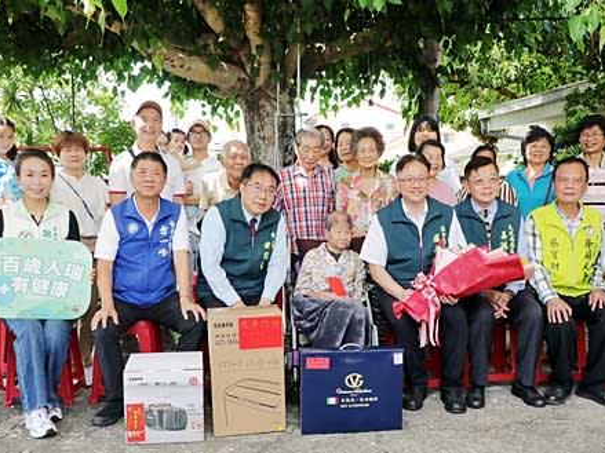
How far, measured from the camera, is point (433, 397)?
354 centimetres

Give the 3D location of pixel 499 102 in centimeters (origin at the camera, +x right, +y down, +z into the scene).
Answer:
(349, -220, 1037)

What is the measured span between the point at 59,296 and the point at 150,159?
0.90 m

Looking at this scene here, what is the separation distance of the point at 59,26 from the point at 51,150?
895 mm

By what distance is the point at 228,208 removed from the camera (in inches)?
137

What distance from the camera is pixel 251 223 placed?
3.49 m

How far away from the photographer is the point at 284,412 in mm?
3040

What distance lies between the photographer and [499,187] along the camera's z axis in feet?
12.6

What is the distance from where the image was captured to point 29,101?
1244 centimetres

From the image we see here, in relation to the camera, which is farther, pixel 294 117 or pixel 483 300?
pixel 294 117

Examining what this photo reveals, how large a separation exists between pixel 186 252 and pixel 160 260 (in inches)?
6.2

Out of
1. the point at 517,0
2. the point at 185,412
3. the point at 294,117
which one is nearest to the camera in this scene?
the point at 185,412

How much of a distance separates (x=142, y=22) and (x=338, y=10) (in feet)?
5.57

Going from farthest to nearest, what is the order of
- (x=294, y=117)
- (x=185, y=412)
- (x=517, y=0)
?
(x=294, y=117) > (x=517, y=0) > (x=185, y=412)

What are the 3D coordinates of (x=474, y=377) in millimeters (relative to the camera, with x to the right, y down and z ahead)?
(1011, 890, 3432)

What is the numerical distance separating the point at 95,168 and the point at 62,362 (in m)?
9.22

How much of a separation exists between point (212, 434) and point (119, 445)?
466 mm

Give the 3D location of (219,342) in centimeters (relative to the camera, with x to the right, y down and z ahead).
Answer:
(-41, 58, 291)

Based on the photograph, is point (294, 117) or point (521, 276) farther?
point (294, 117)

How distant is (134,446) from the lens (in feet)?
9.48

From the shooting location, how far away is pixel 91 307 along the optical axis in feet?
12.9

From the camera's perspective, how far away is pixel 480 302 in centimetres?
349
